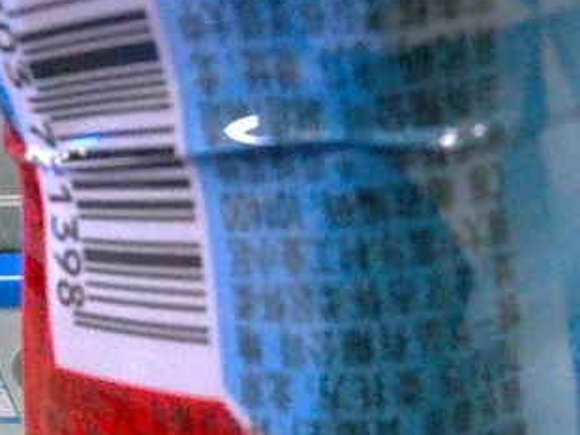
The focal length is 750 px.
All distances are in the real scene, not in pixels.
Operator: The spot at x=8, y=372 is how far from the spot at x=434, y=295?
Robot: 0.520 m
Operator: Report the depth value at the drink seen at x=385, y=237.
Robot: 0.059 m
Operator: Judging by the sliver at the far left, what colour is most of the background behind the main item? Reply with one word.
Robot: Grey
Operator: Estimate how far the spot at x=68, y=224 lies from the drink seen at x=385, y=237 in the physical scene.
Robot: 0.027 m
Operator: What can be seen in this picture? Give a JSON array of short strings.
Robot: ["blue and red package", "barcode", "blurry printed text"]
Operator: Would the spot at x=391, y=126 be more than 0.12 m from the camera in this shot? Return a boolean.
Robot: false
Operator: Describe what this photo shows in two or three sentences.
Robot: This is a blurry close-up of a shiny, curved package wrapped in a blue and red label. A white panel with black lines and digits runs down its left part, and rows of small dark characters, too blurred to read, cover the blue part. Only a sliver of the background shows at the left edge.
